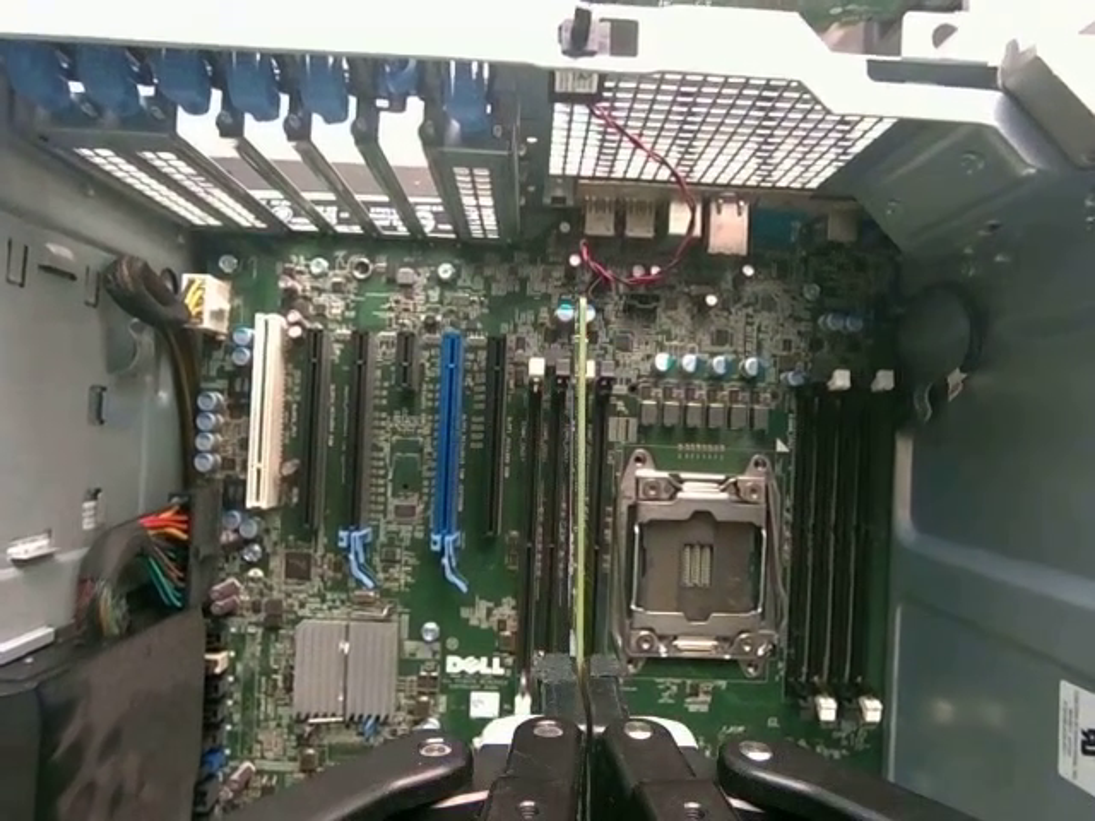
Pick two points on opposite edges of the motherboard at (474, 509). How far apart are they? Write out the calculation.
True size ≈ 30.5 cm
Edge pixels: (225, 520), (887, 492)
Apparent size = sqrt((887 - 225)^2 + (520 - 492)^2) = 663 px
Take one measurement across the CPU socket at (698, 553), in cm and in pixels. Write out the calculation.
True size ≈ 8.4 cm
Edge pixels: (691, 658), (704, 474)
Apparent size = sqrt((704 - 691)^2 + (658 - 474)^2) = 184 px
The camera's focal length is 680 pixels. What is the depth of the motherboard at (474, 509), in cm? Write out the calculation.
Distance = focal length * true size / apparent size = 680 * 30.5 / 663 = 31.3 cm
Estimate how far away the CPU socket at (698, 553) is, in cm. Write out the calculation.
Distance = focal length * true size / apparent size = 680 * 8.4 / 184 = 31.0 cm
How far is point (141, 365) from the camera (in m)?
0.273
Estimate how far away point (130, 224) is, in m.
0.263
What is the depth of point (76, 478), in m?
0.239
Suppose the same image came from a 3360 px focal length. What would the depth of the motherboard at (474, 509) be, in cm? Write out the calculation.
Distance = focal length * true size / apparent size = 3360 * 30.5 / 663 = 154.6 cm
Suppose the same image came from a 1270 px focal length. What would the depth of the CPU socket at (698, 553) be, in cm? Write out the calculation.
Distance = focal length * true size / apparent size = 1270 * 8.4 / 184 = 58.0 cm
